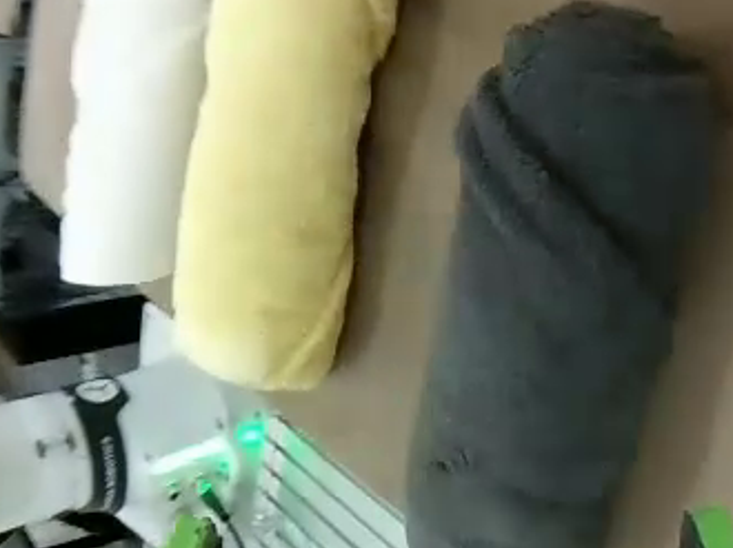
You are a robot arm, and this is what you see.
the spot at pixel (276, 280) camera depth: 0.35 meters.
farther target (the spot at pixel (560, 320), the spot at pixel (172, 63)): The spot at pixel (172, 63).
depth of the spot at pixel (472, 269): 0.23 meters.
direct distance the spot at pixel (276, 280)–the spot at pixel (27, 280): 1.45 meters.
